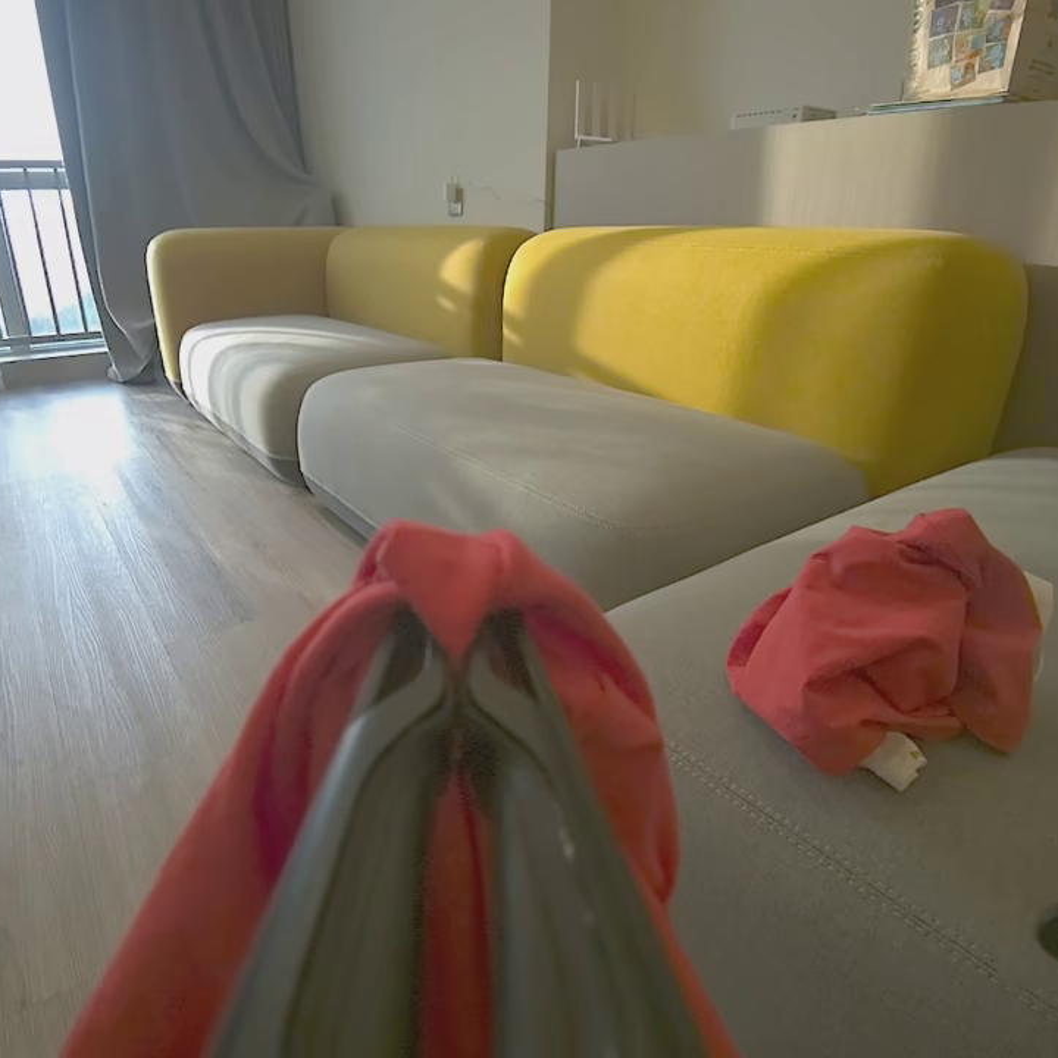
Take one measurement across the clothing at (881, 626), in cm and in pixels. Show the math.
Physical size: about 12.7 cm
Opposite edges: (868, 529), (896, 730)
Size in pixels = sqrt((896 - 868)^2 + (730 - 529)^2) = 203 px
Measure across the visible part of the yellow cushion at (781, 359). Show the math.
Physical size: about 110.3 cm
Opposite edges: (504, 352), (1014, 366)
Size in pixels = sqrt((1014 - 504)^2 + (366 - 352)^2) = 510 px
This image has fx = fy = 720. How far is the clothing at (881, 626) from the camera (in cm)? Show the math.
Distance = focal length * physical size / size in pixels = 720 * 12.7 / 203 = 45.0 cm
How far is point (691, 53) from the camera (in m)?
1.909
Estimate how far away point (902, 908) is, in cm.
39.0
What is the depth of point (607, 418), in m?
1.228
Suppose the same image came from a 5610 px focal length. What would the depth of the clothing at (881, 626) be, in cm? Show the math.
Distance = focal length * physical size / size in pixels = 5610 * 12.7 / 203 = 351.0 cm
